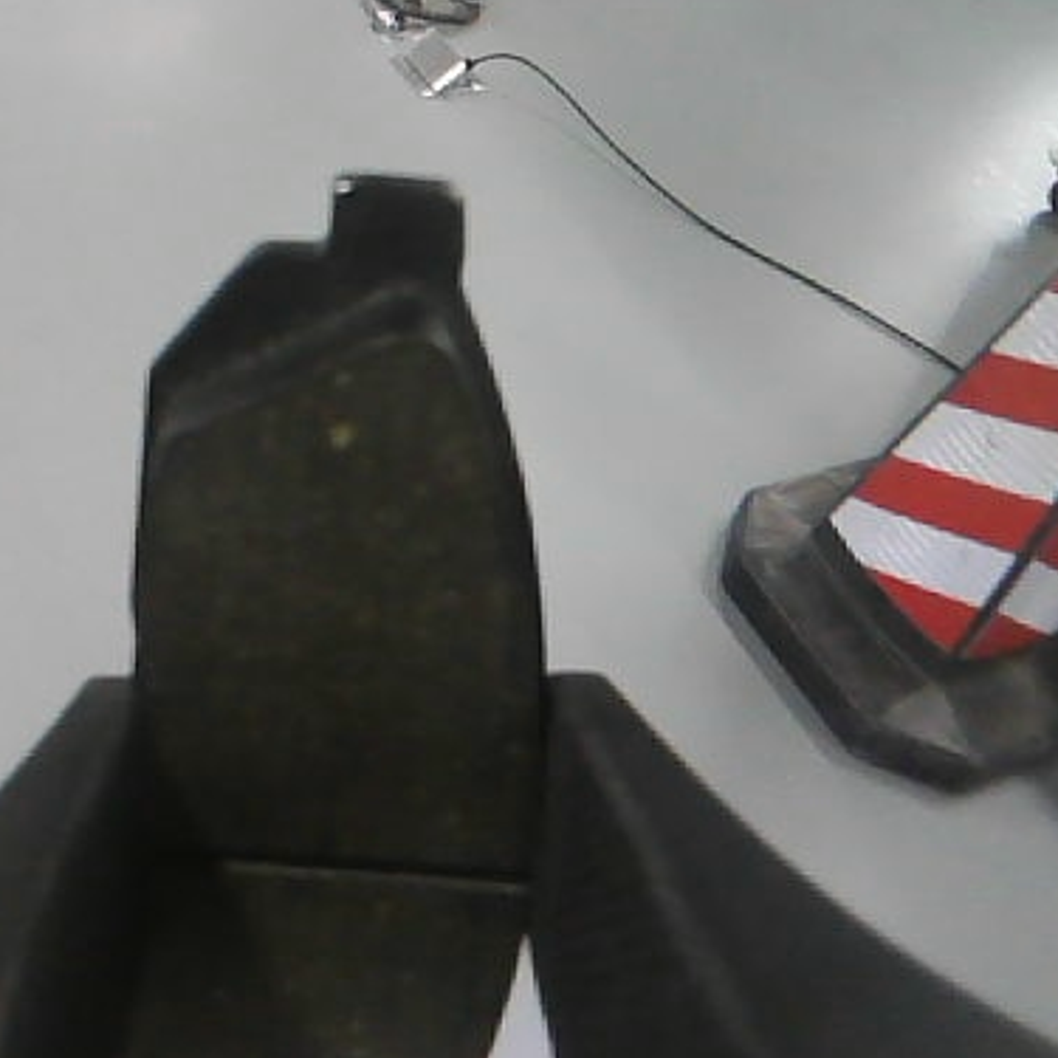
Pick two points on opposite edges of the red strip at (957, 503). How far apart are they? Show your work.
Real size ~ 17.3 cm
Edges: (868, 474), (1034, 529)
Size in pixels = sqrt((1034 - 868)**2 + (529 - 474)**2) = 175 px
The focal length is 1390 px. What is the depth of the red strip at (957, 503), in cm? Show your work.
Depth = focal length * real size / size in pixels = 1390 * 17.3 / 175 = 137.4 cm
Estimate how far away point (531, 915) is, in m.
0.119
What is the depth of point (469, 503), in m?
0.112
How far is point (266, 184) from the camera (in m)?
1.917
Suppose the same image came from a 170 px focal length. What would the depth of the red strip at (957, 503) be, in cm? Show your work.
Depth = focal length * real size / size in pixels = 170 * 17.3 / 175 = 16.8 cm
